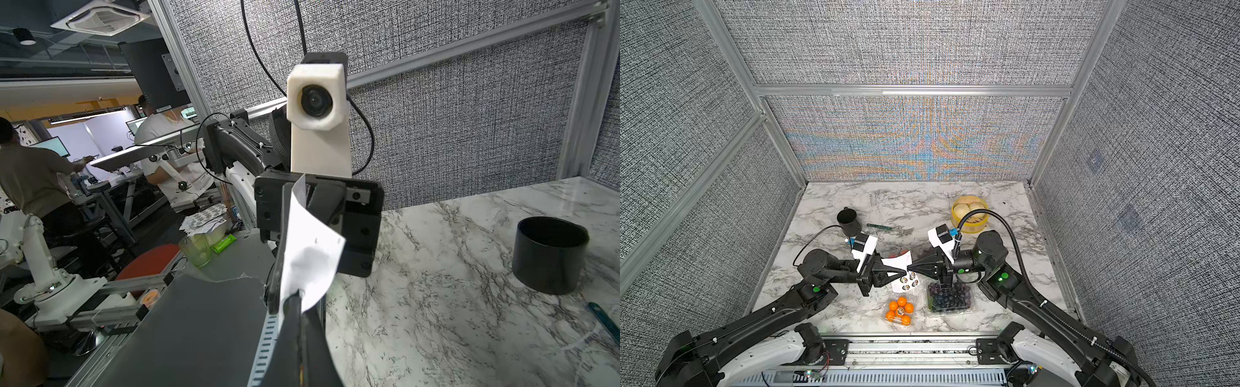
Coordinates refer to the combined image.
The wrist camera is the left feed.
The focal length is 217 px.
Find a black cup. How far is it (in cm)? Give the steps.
Pixel: (549, 254)
Opposite edges: (542, 292), (556, 218)
Apparent size = √((556 - 542)² + (292 - 218)²) = 75 px
Real size ≈ 12.9 cm
Distance = focal length · real size / apparent size = 217 · 12.9 / 75 = 37.3 cm
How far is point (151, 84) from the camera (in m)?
0.762
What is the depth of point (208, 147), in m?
0.449
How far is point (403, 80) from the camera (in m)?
0.635
